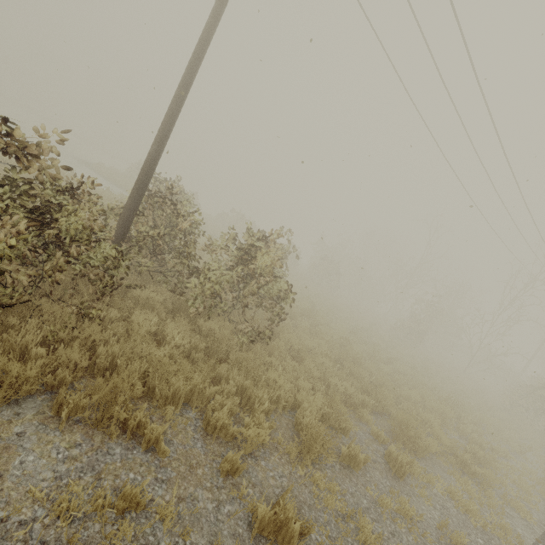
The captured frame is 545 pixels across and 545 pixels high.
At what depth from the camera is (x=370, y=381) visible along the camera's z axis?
395 inches

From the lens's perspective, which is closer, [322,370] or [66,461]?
[66,461]

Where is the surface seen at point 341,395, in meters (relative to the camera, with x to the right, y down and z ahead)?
(1.85, 3.29, 7.28)

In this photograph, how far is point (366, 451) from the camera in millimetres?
5453

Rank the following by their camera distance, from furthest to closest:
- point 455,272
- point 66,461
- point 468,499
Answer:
point 455,272, point 468,499, point 66,461

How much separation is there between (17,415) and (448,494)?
746cm

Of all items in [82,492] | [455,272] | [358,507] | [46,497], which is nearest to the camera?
[46,497]

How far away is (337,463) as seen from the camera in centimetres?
467

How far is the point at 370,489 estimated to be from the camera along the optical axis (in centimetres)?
440

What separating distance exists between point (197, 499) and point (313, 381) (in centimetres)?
438

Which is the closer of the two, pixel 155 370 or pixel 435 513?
pixel 155 370

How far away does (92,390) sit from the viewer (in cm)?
346

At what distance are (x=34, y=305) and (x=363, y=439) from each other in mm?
6457

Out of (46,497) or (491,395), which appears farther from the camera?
(491,395)

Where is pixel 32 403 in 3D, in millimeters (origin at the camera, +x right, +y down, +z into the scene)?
(-2629, 1433, 2988)

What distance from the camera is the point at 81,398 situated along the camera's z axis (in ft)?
9.91

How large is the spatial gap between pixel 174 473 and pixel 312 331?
26.3 ft

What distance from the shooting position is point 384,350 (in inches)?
620

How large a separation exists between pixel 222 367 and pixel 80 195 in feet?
12.0

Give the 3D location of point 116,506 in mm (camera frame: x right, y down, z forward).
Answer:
(-1387, 2074, 2418)
